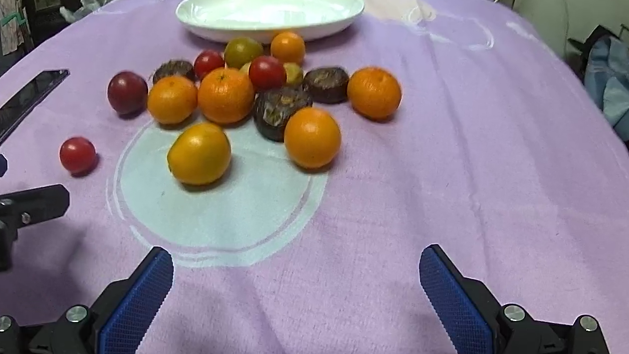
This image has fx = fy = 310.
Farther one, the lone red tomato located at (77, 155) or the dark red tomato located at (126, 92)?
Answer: The dark red tomato.
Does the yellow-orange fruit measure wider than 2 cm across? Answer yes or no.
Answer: Yes.
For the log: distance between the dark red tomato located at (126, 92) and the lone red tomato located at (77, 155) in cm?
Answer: 7 cm.
